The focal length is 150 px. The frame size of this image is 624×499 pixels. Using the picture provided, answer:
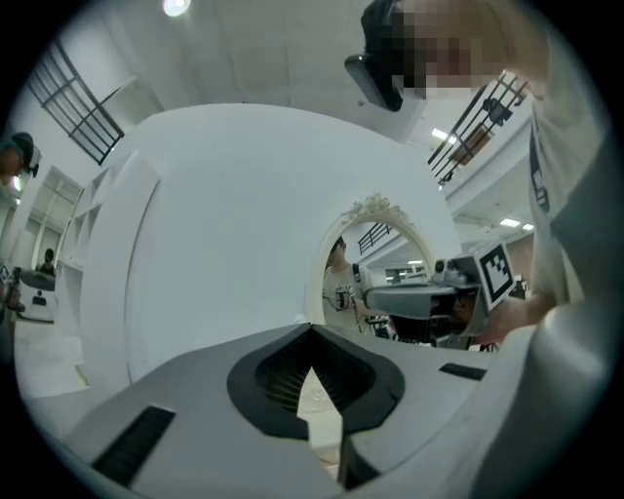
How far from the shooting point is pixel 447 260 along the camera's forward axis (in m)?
0.16

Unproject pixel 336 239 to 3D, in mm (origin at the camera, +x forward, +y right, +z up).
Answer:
(490, 88, 32)

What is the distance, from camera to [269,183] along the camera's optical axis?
58.6 cm

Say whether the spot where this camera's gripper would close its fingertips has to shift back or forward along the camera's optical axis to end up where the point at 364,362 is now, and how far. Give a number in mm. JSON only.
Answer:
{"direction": "back", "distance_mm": 59}

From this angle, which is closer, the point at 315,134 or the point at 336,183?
the point at 336,183

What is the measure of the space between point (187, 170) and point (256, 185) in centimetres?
47.1

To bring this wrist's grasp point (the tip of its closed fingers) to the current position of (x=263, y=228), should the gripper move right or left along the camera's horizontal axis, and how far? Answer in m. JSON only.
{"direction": "left", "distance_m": 0.180}

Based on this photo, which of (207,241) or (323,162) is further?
(323,162)

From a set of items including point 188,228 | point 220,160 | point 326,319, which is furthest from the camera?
point 220,160

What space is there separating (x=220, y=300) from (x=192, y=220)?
1.214 ft

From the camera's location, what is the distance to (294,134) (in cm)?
70.7

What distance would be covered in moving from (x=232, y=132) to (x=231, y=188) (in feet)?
1.69

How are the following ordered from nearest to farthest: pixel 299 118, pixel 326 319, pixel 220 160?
pixel 326 319 < pixel 220 160 < pixel 299 118

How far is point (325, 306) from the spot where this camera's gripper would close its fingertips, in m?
0.38

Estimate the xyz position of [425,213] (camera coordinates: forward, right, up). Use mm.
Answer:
(582, 541, 164)

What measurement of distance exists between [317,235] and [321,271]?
0.13m

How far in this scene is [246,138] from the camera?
0.69 metres

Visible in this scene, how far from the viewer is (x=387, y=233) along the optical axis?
1.842ft

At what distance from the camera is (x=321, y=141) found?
68.6 centimetres

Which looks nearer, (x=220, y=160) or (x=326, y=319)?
(x=326, y=319)

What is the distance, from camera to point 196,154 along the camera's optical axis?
2.131 feet

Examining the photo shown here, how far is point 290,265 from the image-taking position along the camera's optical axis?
1.592ft

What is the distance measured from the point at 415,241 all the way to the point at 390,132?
466.4cm

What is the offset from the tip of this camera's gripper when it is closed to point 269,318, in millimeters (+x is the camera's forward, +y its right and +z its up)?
(327, -139, -170)

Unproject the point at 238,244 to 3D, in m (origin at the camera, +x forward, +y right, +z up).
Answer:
(0.504, -0.263, 0.017)

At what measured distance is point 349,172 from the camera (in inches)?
24.42

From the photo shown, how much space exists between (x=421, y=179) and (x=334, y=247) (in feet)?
2.21
